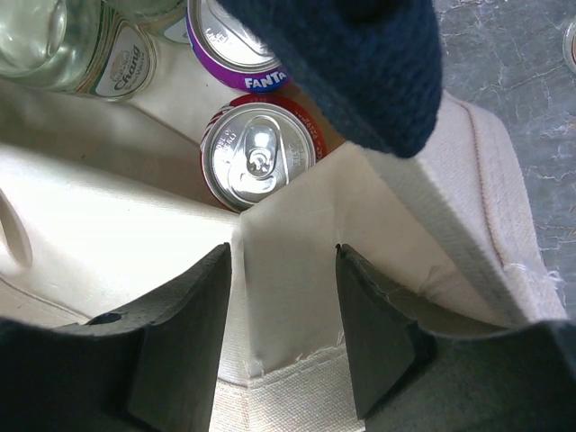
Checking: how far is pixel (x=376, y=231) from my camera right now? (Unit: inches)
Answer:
5.2
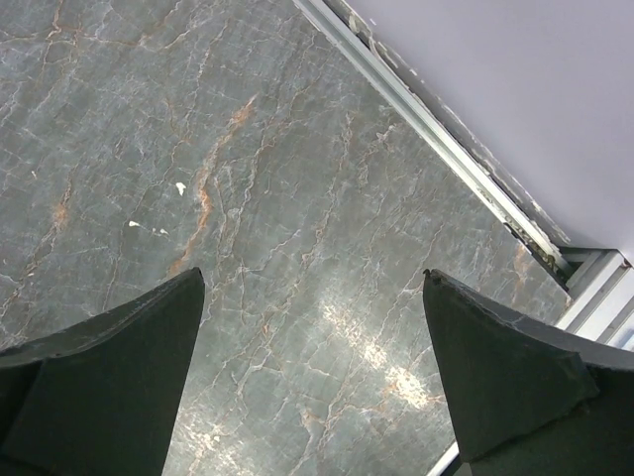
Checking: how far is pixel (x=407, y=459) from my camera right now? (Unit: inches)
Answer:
12.9
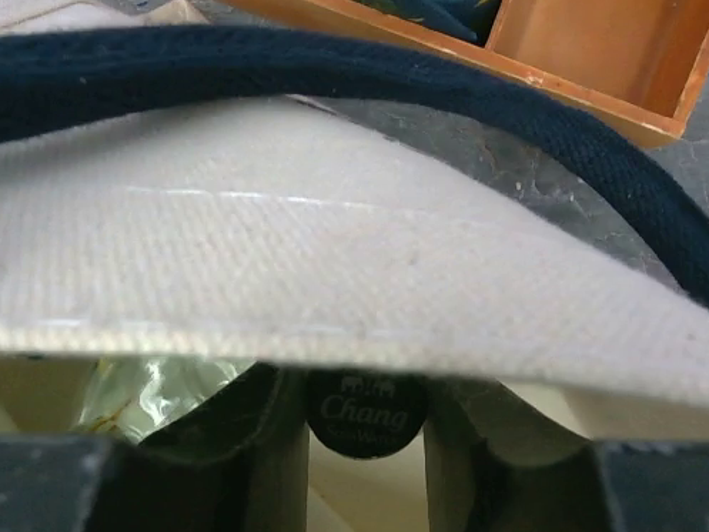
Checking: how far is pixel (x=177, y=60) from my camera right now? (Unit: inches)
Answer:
3.4
